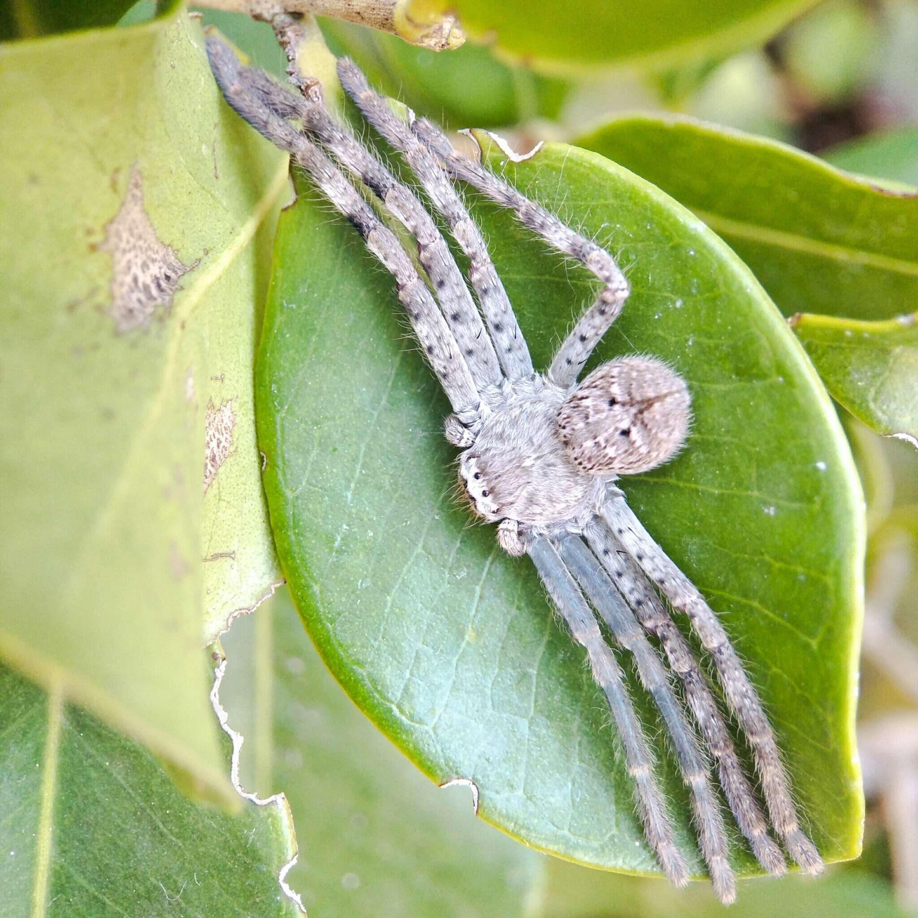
Can you tell how far the spider at [553, 452] is from the camera?
[A] 109 mm [B] 72 mm
A

Can you tell how far the green leaf at [493, 608] is from the camera?
[A] 53 mm [B] 99 mm [C] 28 mm
B

Can you tell how far the surface at [608, 593] is from the camera?
[A] 176 mm [B] 111 mm
B

